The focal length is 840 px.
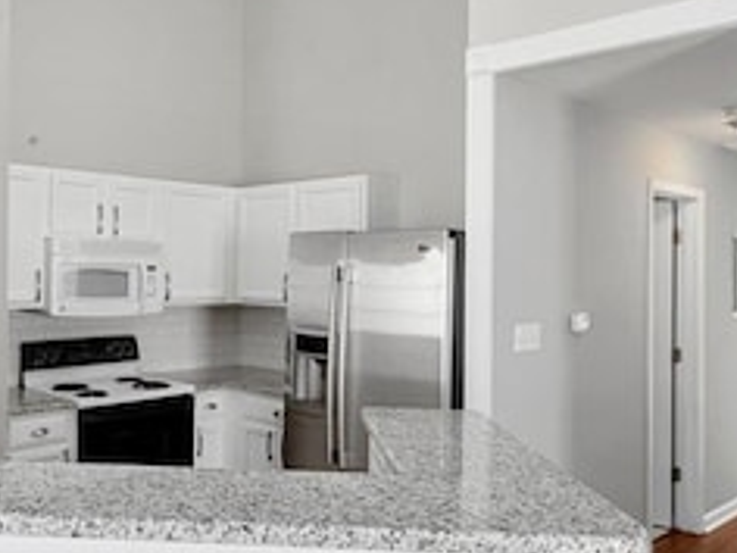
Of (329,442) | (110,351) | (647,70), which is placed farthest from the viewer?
(110,351)

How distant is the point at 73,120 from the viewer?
4.66m

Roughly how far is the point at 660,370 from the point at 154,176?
3010 mm

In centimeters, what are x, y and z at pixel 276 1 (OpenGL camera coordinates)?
(-59, 165, -503)

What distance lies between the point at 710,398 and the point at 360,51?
9.25 feet

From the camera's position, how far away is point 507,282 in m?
3.34

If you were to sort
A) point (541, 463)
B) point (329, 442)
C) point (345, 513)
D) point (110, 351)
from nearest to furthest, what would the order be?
point (345, 513), point (541, 463), point (329, 442), point (110, 351)

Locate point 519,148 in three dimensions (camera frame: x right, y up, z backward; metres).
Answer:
(0.54, 0.49, -3.36)

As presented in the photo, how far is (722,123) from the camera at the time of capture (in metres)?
4.78

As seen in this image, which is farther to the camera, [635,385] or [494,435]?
[635,385]

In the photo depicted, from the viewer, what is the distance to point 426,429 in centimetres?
194

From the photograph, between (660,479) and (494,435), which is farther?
(660,479)

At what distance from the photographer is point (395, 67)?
14.7 ft

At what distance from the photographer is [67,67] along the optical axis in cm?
464

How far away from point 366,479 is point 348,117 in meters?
3.49

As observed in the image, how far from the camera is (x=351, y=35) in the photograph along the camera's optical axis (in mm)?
4667

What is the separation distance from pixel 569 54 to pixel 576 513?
80.5 inches

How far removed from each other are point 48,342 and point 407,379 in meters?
2.09

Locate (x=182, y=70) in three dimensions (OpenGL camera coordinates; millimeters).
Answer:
(-1170, 1268, -5036)

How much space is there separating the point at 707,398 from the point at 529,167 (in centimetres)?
244

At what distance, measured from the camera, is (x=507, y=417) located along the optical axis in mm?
3350

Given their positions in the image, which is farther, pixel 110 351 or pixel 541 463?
pixel 110 351

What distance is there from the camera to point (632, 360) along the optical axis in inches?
171
